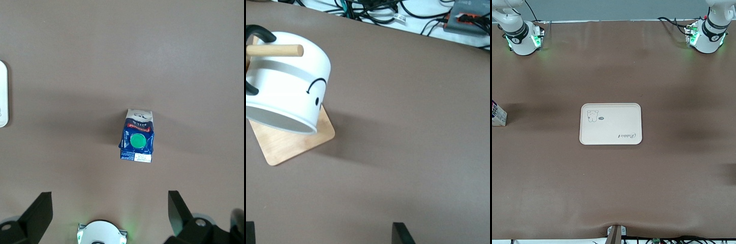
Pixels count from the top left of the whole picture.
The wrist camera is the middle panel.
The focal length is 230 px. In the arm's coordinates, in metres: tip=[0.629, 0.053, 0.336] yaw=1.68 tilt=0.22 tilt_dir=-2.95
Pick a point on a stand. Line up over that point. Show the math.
Stand: pixel (290, 144)
Going straight down, the gripper lands at: (337, 197)
Error right in the image ≈ -0.099 m
Error up in the image ≈ 0.115 m
Image right, in the arm's axes = (cos(yaw), sin(yaw)) = (cos(1.68), sin(1.68)) = (-0.109, 0.994)
Image up, in the arm's axes = (-sin(yaw), cos(yaw)) = (-0.994, -0.109)
Move = error right · image right + error up · image up = -0.099 · (-0.109, 0.994) + 0.115 · (-0.994, -0.109) = (-0.104, -0.111) m
Target = tip + move = (0.629, 0.053) + (-0.104, -0.111) = (0.525, -0.058) m
Length of the move = √((-0.104)² + (-0.111)²) = 0.152 m
Already lined up (within 0.02 m)? 0.152 ≥ 0.02, so no
